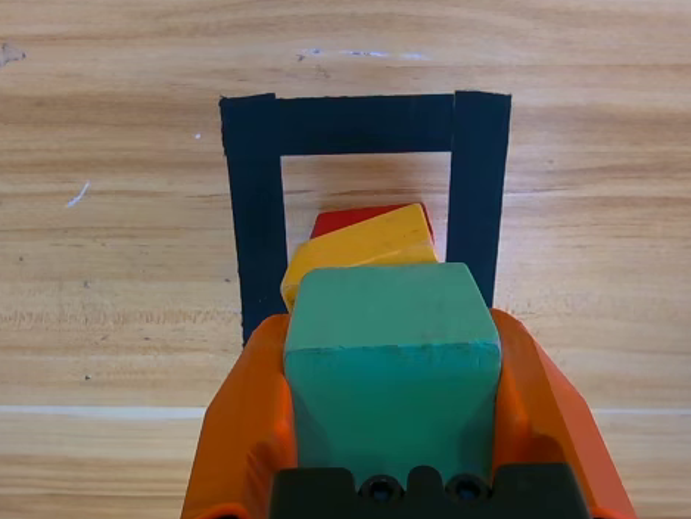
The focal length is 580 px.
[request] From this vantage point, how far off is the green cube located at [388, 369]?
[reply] Close to 0.106 m.
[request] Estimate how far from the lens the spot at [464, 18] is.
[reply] I'd say 0.198 m.
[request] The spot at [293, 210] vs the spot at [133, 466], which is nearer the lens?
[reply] The nearer one is the spot at [293, 210].
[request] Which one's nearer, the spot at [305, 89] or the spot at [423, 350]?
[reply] Looks like the spot at [423, 350].
